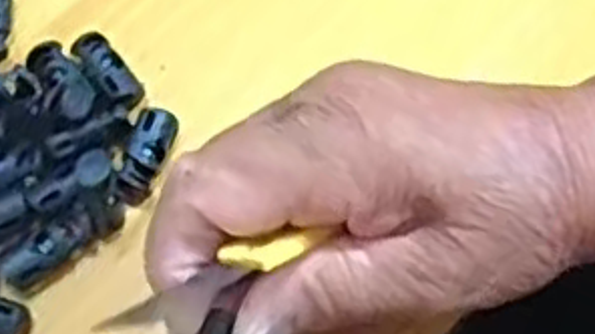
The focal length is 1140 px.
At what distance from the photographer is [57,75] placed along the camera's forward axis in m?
0.36

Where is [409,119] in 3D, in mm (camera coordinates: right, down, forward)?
(28, -12, 284)

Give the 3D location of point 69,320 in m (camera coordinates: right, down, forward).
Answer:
(-0.067, 0.045, 0.344)

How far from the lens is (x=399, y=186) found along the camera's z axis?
28.0 cm

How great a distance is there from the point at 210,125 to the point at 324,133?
93 mm

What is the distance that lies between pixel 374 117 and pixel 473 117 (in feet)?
0.10

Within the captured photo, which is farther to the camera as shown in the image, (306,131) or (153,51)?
(153,51)

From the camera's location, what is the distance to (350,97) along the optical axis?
28.4 cm

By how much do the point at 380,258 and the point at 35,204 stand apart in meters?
0.12

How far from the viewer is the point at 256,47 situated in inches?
14.99

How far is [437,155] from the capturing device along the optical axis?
28.1 centimetres

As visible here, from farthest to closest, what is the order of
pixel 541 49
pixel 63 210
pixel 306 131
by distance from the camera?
pixel 541 49 → pixel 63 210 → pixel 306 131

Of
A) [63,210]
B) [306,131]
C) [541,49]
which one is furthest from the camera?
[541,49]

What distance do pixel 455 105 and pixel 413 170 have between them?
0.03m

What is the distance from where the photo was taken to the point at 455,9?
39.0 cm

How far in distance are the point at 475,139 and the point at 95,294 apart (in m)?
0.13

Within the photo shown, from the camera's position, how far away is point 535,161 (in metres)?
0.29

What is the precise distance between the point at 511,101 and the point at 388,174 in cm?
4.7

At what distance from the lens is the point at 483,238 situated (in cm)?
28.8

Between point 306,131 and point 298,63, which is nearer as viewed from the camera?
point 306,131

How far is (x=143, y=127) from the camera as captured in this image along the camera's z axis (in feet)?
1.17

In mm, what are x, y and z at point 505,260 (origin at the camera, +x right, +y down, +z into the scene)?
(54, 24, 292)

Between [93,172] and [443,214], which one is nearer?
[443,214]
